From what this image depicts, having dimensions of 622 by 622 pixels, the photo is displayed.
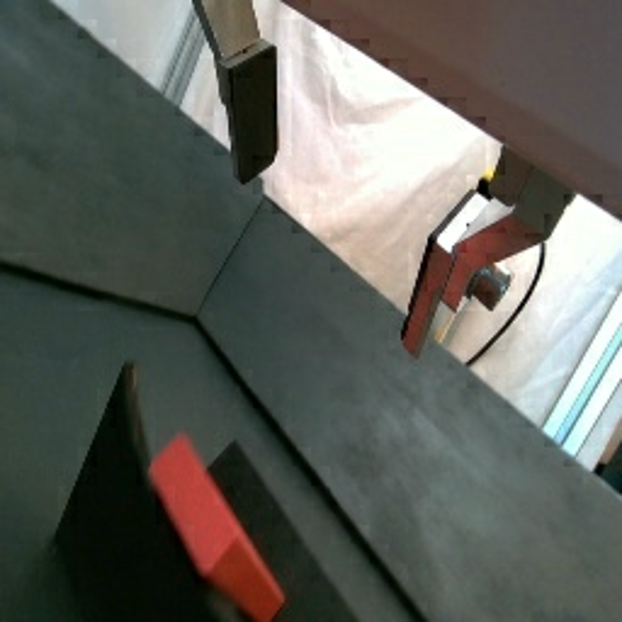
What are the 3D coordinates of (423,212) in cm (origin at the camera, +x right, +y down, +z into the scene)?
(18.0, -11.3, 56.9)

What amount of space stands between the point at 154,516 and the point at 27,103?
33.1 centimetres

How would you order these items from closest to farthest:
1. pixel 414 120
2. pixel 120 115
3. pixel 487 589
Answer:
pixel 487 589, pixel 120 115, pixel 414 120

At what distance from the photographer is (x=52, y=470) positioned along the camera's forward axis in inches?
8.05

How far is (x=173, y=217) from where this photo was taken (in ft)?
1.51

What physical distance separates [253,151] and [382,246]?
0.47m

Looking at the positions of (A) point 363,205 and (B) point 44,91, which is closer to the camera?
(B) point 44,91

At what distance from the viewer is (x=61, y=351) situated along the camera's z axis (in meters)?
0.28

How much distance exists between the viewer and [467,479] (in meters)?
0.36

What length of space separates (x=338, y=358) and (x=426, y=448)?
0.12m

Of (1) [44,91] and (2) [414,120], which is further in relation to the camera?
(2) [414,120]

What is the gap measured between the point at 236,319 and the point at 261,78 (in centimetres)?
34.4

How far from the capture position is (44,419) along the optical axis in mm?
226

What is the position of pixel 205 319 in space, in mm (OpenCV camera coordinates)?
(-122, 6, 473)

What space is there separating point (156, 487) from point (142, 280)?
0.31 meters

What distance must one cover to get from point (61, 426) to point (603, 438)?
1.760 ft

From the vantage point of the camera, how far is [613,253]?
1.503 feet

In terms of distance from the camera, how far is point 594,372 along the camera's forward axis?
431mm

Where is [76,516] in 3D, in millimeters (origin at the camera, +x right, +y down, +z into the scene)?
(-105, 70, 174)

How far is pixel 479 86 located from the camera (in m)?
0.07

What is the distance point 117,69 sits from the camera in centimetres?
41.6

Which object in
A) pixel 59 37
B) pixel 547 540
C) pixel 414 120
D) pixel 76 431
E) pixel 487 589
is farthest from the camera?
pixel 414 120

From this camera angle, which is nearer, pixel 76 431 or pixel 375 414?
pixel 76 431
